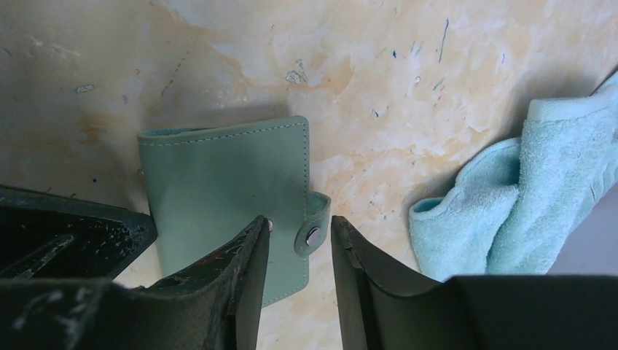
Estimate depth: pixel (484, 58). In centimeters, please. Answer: 21.6
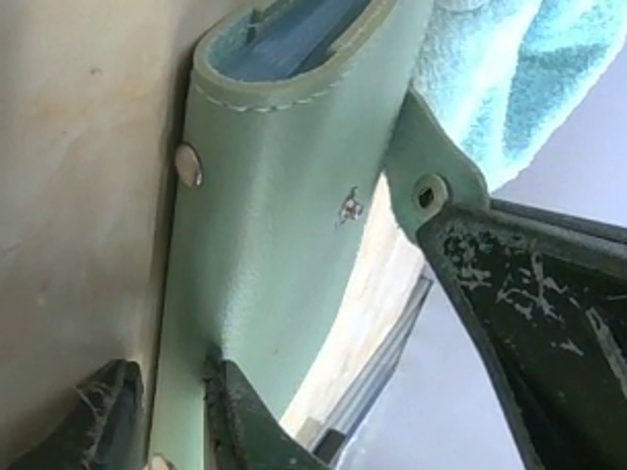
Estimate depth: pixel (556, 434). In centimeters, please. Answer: 17.2
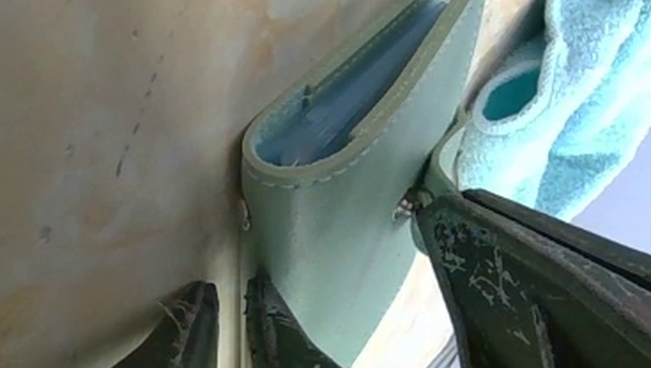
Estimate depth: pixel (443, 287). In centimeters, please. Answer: 17.5
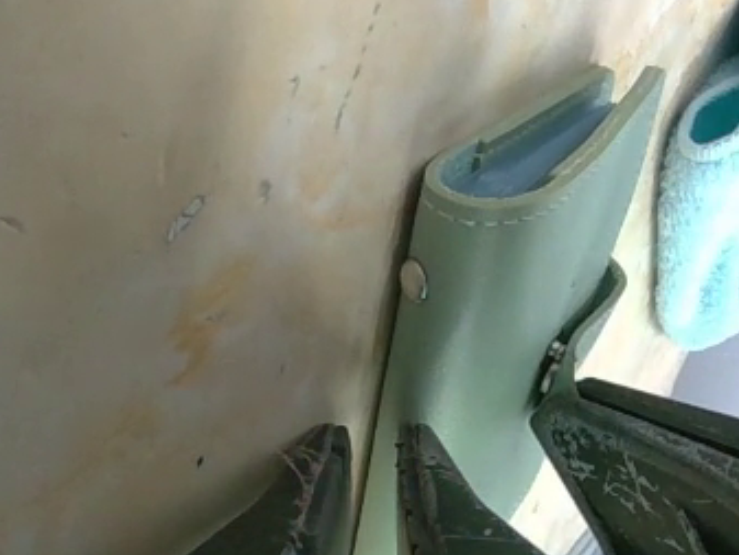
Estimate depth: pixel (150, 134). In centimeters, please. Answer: 8.6
